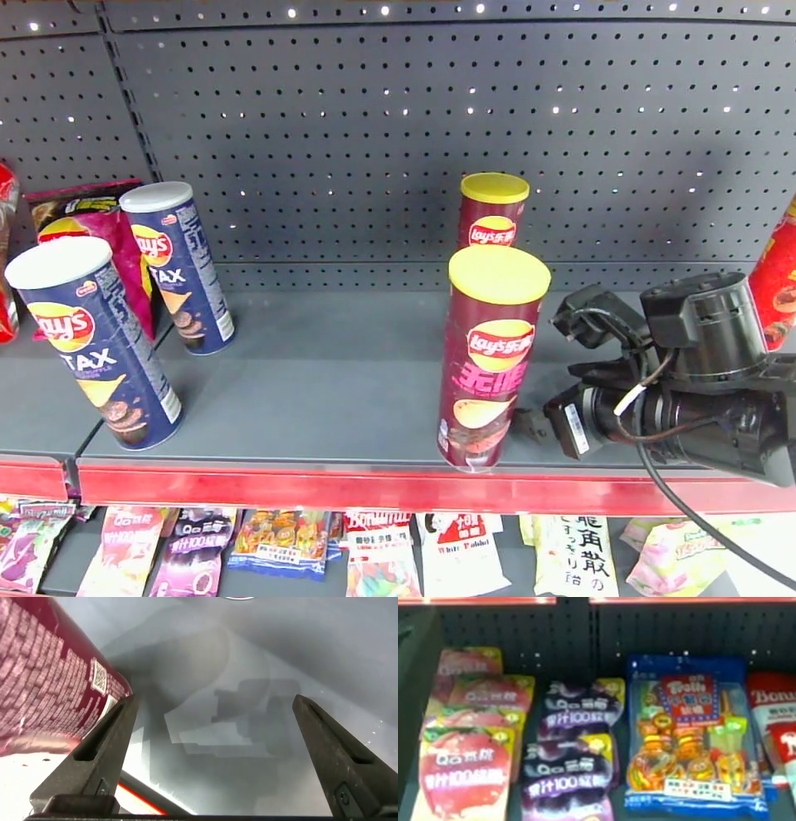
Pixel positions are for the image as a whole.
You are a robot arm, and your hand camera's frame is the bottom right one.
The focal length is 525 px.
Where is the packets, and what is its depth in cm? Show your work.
Location: (693, 747)
Opposite edges: (630, 735), (753, 738)
Span in pixels = sqrt((753 - 630)**2 + (738 - 735)**2) = 123 px
Actual span ~ 15.1 cm
Distance from the camera = focal length * actual span / span in pixels = 525 * 15.1 / 123 = 64.5 cm
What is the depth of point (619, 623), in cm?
70.6
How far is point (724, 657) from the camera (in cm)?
73.3
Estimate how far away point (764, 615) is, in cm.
70.1
